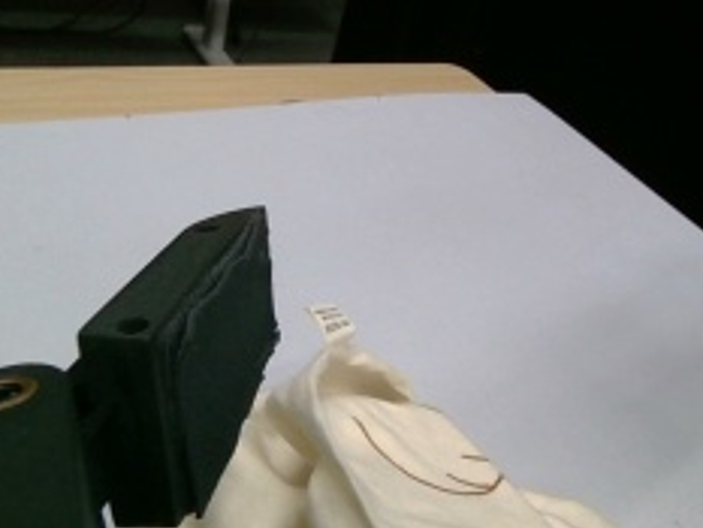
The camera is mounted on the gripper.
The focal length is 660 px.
Which is further off, pixel (197,303) or the cloth at pixel (414,499)?
a) pixel (197,303)
b) the cloth at pixel (414,499)
b
Kindly provide the distance between the cloth at pixel (414,499) and pixel (170,363).
a) 3.7 inches
b) 6.5 inches
b
Pixel (125,43) and pixel (194,378): which is further from the camera?
a) pixel (194,378)
b) pixel (125,43)
b
If you stretched a string from pixel (125,70) straight to pixel (125,43), how long would it be?
a) 57.7 inches
b) 82.8 inches
c) 40.2 inches
d) 28.0 inches
a
